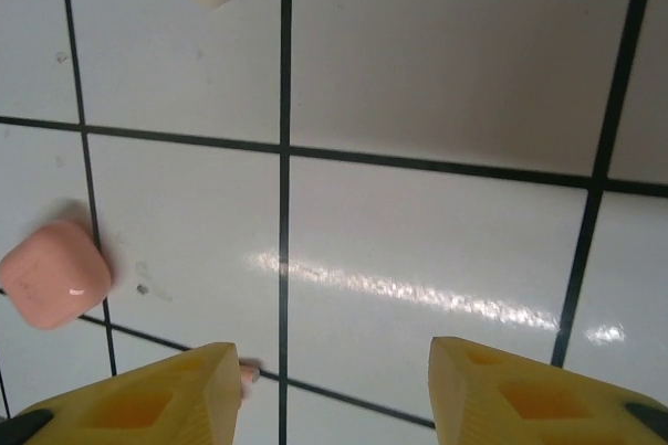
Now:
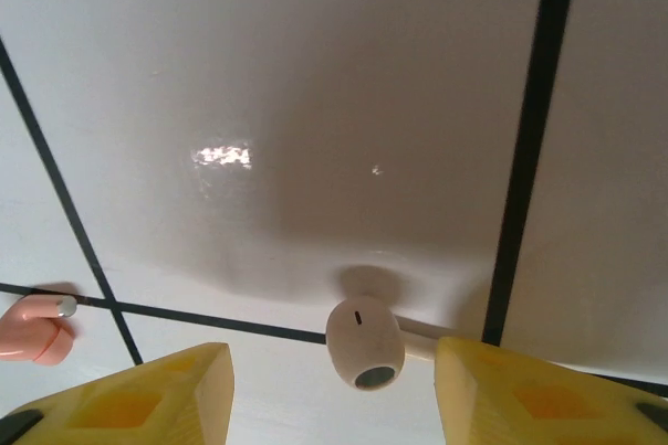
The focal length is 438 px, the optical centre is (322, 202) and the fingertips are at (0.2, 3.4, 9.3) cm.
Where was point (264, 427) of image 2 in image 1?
out of view
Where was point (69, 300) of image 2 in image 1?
[256, 372]
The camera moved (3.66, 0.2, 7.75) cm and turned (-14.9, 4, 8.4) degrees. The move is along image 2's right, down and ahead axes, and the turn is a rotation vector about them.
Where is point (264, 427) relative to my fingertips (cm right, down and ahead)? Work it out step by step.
Same point in image 1: out of view, so can't triangulate
Depth ≈ 13.8 cm
Right of the camera = (x − centre x) × depth ÷ focal length = (264 − 322) × 13.8 ÷ 438 = -1.8 cm
Down from the camera = (y − centre y) × depth ÷ focal length = (427 − 202) × 13.8 ÷ 438 = 7.1 cm
Offset = (right, down, depth) − fingertips = (-1.8, 7.1, 13.8) − (0.2, 3.4, 9.3) = (-2.0, 3.7, 4.5) cm
Is that point where the fingertips would close? no
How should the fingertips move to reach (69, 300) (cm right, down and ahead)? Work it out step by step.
Same point in image 1: (256, 372)
Lens distortion: small
With the camera's turn undone = (256, 372) rotated by (14.9, -4, -8.4) degrees = (246, 261)
Disparity in x = 246 − 69 = 177 px
Pixels from centre = 246 − 322 = -76 px
Depth = (focal length × move right − pixels from centre × move ahead) ÷ disparity = (438 × 3.66 − (-76) × 7.75) ÷ 177 = (1603.08 − (-589)) ÷ 177 = 2192.08 ÷ 177 = 12.4 cm
Right of the camera = (x − centre x) × depth ÷ focal length = (69 − 322) × 12.4 ÷ 438 = -7.2 cm
Down from the camera = (y − centre y) × depth ÷ focal length = (300 − 202) × 12.4 ÷ 438 = 2.8 cm
Offset = (right, down, depth) − fingertips = (-7.2, 2.8, 12.4) − (0.2, 3.4, 9.3) = (-7.4, -0.6, 3.1) cm
Is that point where the fingertips would close? no
